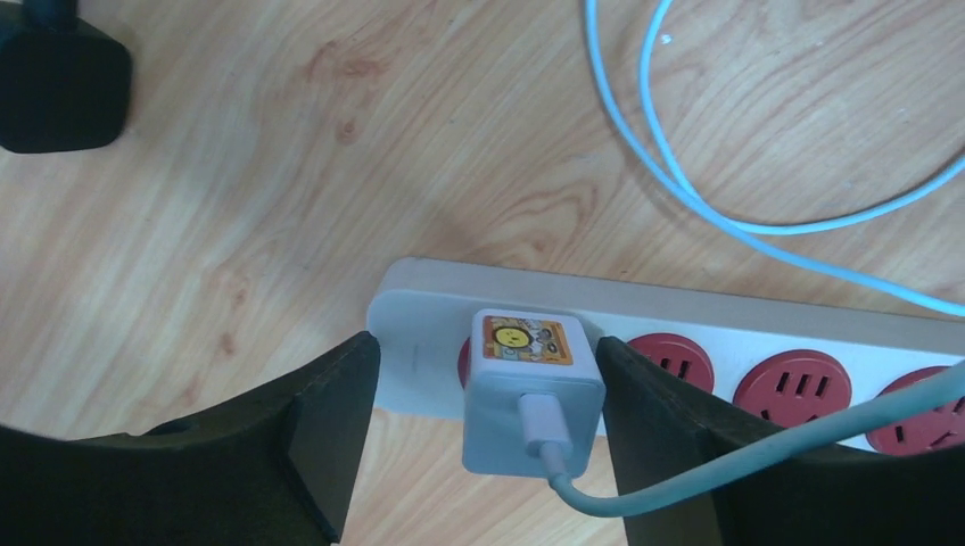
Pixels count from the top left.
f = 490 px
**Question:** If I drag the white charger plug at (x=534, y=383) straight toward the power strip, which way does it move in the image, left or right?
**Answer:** Right

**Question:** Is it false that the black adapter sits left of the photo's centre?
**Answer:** No

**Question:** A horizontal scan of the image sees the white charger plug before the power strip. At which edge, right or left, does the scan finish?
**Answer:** Right

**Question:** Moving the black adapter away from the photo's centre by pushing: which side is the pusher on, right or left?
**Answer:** Right

